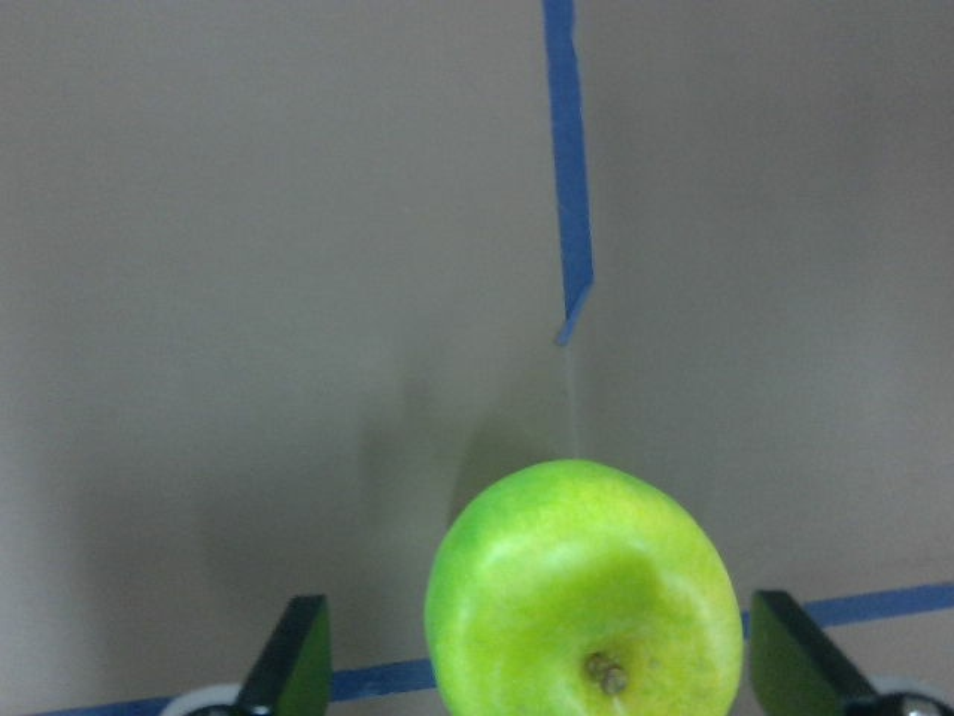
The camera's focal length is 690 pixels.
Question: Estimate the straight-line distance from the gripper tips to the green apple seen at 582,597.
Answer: 14 mm

